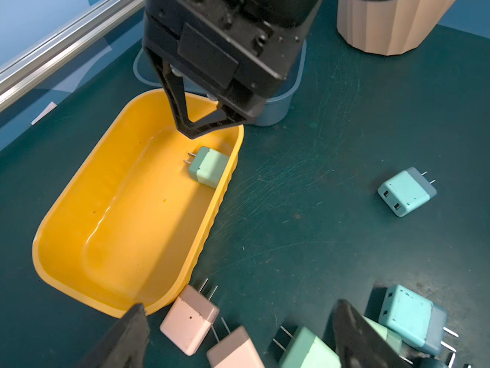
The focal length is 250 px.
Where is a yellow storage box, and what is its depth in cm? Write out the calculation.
Pixel: (123, 230)
Endpoints: (75, 174), (207, 235)
Span in pixels = √((207 − 75)² + (235 − 174)²) = 145 px
True span ≈ 15.5 cm
Depth = focal length × true span / span in pixels = 250 × 15.5 / 145 = 26.7 cm
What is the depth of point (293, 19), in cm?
10.4
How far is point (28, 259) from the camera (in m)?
0.290
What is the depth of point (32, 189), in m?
0.335
